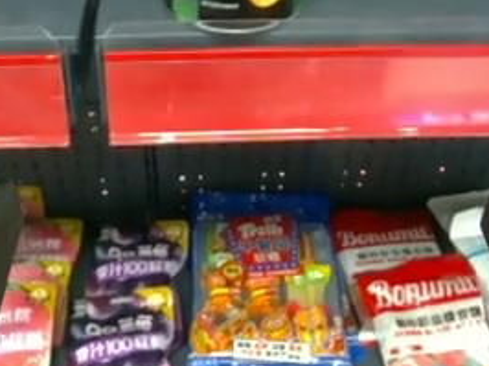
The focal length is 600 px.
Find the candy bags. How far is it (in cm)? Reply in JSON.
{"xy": [265, 291], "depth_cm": 61.5}
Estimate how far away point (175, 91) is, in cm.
25.3
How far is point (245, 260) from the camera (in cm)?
63.4
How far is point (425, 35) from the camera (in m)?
0.252
